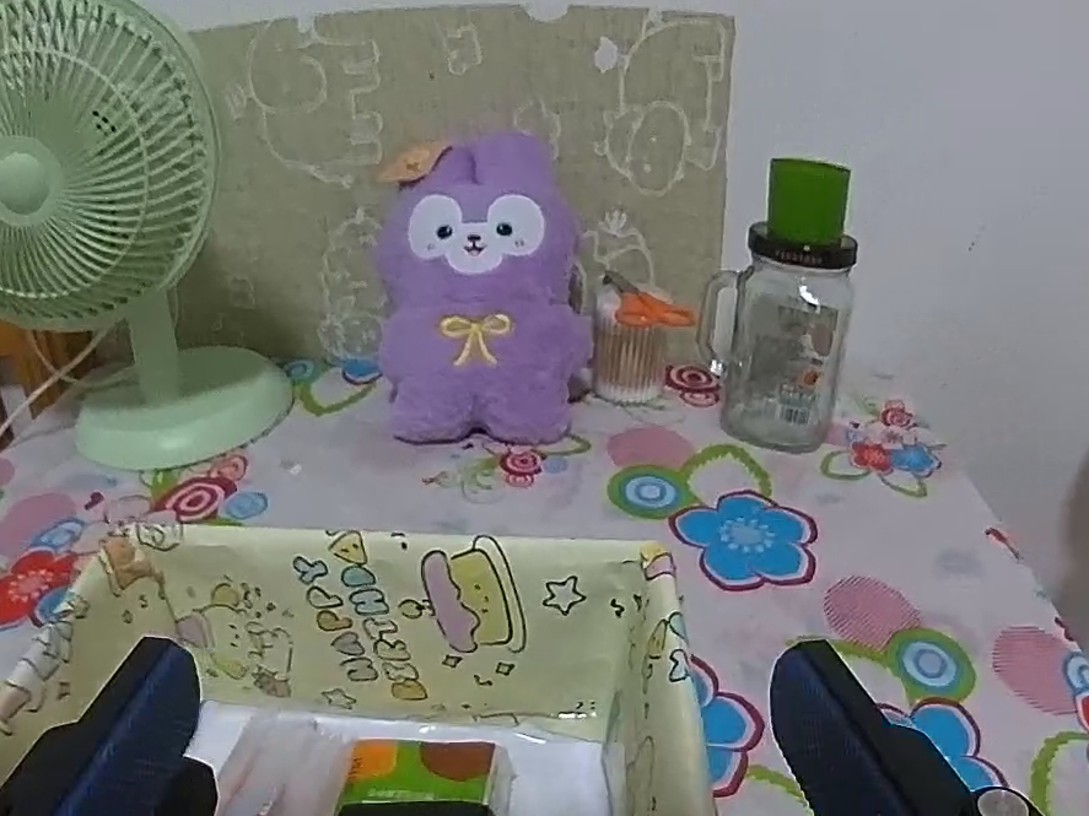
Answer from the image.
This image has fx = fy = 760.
<question>From the camera, which is not to the right of the other, the green desk fan or the purple plush toy?
[A] the purple plush toy
[B] the green desk fan</question>
<answer>B</answer>
<question>If the camera image is displayed rotated a half-turn, which side, left or right, would the green desk fan be on relative to the purple plush toy?
[A] left
[B] right</question>
<answer>B</answer>
<question>Scanning upward from the bottom edge of the image, which of the green desk fan or the purple plush toy do you hit last?
[A] the green desk fan
[B] the purple plush toy</question>
<answer>A</answer>
